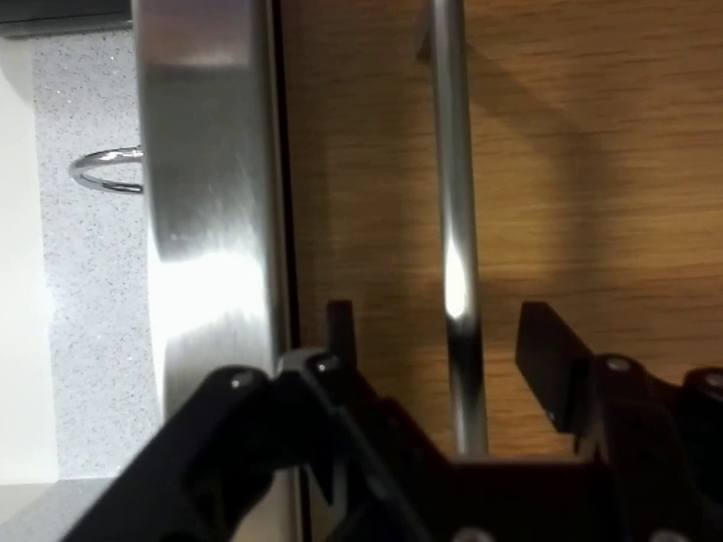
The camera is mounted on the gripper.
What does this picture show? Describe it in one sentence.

A black gripper is positioned around a silver bar on a wood-grain panel, beside a shiny metal strip and a pale speckled surface with a metal ring.

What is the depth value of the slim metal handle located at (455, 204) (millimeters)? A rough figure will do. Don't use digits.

One hundred forty-seven millimetres

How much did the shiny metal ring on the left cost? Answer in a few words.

Can't tell from the photo.

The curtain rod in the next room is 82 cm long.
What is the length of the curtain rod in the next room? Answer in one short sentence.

The curtain rod is 82 cm long.

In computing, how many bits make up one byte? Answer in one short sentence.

One byte is made up of eight bits.

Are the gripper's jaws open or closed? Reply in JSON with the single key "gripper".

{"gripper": "open"}

